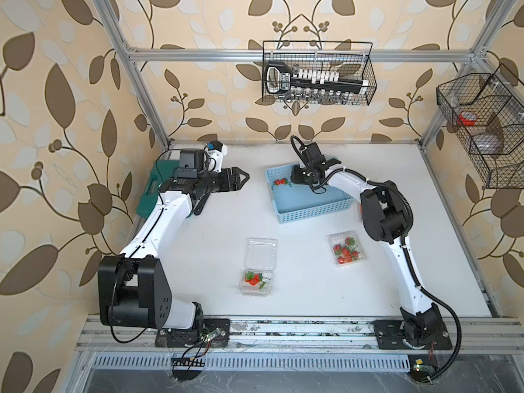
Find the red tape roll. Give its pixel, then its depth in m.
(467, 118), 0.828 m
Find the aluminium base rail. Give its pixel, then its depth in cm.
(476, 334), 77.1 cm
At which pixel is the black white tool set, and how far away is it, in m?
(280, 80), 0.862 m
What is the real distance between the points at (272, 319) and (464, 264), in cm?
65.3
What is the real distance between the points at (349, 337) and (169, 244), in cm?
57.3
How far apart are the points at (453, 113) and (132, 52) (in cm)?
105.6
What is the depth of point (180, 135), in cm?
126.0
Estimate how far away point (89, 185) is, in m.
0.790
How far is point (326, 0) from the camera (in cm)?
82.1
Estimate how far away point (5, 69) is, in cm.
55.1
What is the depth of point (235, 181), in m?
0.760
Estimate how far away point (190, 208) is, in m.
0.608
